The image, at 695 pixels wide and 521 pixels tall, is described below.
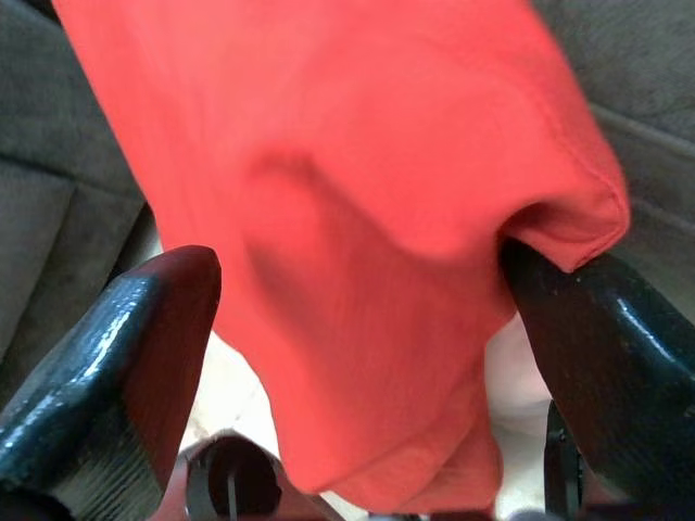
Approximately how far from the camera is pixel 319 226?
0.337 feet

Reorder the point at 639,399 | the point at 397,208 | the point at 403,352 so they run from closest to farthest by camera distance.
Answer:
the point at 639,399, the point at 397,208, the point at 403,352

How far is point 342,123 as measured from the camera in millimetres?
86

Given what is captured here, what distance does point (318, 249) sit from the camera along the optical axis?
4.19 inches

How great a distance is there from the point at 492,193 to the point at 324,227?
0.041 meters

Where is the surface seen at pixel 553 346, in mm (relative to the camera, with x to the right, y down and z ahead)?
(37, 16, 76)

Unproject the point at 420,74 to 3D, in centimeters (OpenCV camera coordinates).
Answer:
(1.4, -3.2, 7.8)

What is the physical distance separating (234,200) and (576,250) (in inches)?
3.62

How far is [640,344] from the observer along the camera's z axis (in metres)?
0.061

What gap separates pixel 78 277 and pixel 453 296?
1005mm

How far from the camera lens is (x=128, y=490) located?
6.3 cm

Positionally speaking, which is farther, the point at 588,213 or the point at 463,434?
the point at 463,434

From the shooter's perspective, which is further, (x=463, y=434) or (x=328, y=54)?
(x=463, y=434)

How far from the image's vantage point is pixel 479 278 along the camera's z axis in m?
0.086

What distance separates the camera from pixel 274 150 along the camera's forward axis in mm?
104

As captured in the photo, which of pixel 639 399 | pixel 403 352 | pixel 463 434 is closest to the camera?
pixel 639 399

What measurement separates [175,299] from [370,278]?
44mm

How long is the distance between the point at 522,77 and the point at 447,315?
0.052 meters

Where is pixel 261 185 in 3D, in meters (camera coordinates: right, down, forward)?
(-0.022, -0.018, 0.114)

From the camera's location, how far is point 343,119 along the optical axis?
0.086m

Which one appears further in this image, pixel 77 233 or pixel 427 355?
pixel 77 233

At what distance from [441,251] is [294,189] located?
4.0 centimetres

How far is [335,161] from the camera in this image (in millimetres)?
89
